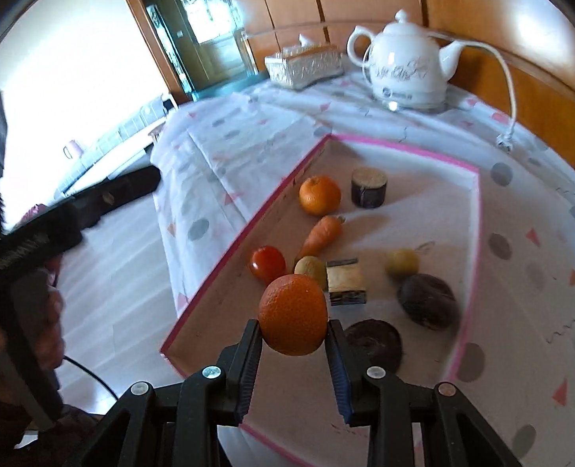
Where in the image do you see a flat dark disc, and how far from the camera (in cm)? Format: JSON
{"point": [377, 341], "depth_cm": 13}
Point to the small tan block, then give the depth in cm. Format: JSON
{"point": [345, 282], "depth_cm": 16}
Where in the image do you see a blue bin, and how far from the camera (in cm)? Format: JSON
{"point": null, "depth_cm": null}
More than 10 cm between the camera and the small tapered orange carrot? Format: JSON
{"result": true}
